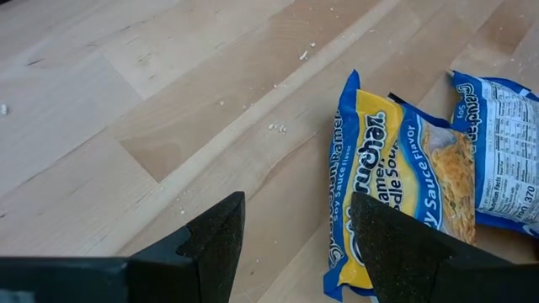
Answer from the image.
Quick one: depth of the blue-yellow packet at [396, 178]? A rough figure will do.
18 cm
How far should you strafe to line up with the blue-yellow packet at [396, 178]? A rough figure will do.
7 cm to the right
